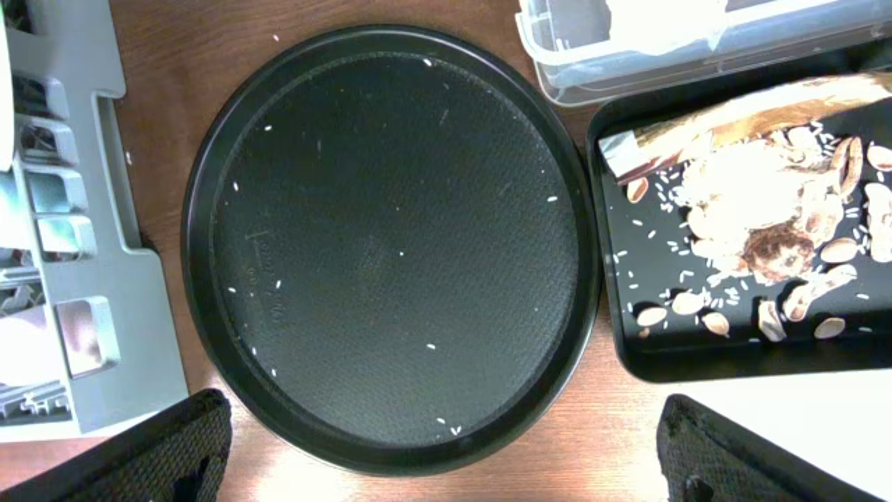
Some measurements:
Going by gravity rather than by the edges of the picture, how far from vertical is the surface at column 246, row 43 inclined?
90°
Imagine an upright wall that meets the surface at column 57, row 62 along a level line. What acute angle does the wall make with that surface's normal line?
87°
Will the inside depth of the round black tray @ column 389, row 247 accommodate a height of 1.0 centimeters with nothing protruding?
yes
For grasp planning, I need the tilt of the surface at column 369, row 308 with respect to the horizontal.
0°
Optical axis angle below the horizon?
74°
